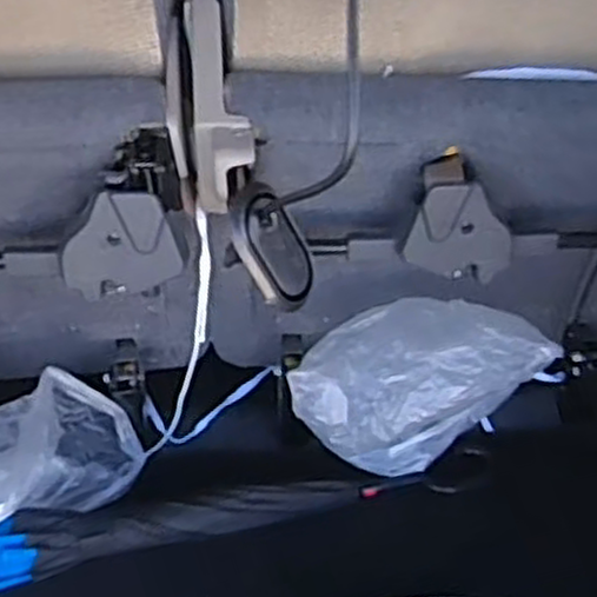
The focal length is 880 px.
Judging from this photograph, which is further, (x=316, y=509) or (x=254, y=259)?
(x=316, y=509)

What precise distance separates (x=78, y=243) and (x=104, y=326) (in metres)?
0.334

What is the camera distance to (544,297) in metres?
1.380

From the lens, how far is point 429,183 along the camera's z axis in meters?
1.105

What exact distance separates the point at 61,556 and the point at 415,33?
32.95 inches

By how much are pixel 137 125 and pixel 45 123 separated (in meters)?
0.107

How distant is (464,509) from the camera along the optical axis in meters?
1.281

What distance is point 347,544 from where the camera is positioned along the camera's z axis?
3.989 ft

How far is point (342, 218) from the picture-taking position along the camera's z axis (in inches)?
48.03

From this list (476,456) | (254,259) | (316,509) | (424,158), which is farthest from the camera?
(476,456)

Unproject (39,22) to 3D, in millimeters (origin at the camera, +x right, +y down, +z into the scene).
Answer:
(-310, -329, 1121)

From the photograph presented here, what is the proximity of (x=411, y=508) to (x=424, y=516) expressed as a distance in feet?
0.074

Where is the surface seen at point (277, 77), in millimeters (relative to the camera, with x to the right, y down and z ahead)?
(-24, -267, 1107)

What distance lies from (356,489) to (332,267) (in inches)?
13.08

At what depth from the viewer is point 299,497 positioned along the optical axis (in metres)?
1.269

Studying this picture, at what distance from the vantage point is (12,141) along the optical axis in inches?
43.23

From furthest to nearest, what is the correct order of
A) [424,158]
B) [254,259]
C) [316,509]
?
[316,509], [424,158], [254,259]

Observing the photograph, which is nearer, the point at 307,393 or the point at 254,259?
the point at 254,259

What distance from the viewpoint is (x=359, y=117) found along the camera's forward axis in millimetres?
1090

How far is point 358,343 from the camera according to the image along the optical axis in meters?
1.240

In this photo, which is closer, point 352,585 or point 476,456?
point 352,585

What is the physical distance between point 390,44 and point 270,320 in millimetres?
466

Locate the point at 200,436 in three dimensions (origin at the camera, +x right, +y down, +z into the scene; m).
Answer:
(-0.159, 0.229, 1.444)
